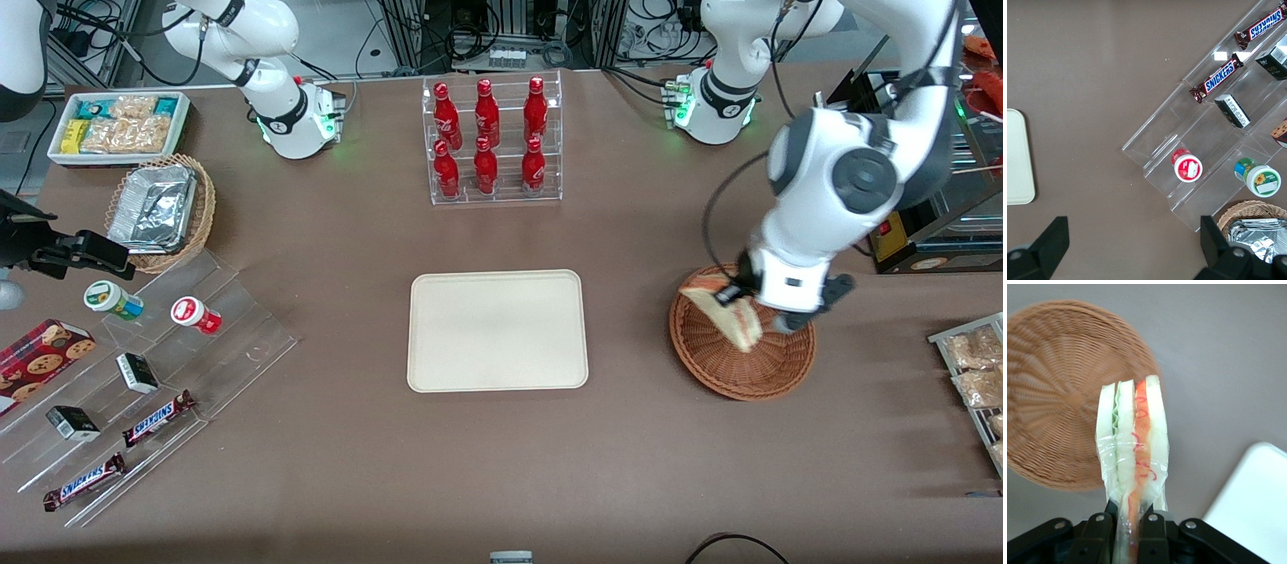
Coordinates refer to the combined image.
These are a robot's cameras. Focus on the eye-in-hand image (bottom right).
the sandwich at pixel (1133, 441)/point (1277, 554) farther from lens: Point (1277, 554)
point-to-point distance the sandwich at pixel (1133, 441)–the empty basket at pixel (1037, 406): 31.0 centimetres
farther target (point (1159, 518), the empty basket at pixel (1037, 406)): The empty basket at pixel (1037, 406)
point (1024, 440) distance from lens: 39.5 centimetres
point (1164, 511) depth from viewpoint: 12.5 centimetres
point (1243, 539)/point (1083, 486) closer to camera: Point (1083, 486)
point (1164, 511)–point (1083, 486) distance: 27.9 centimetres
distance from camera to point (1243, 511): 43.9 centimetres
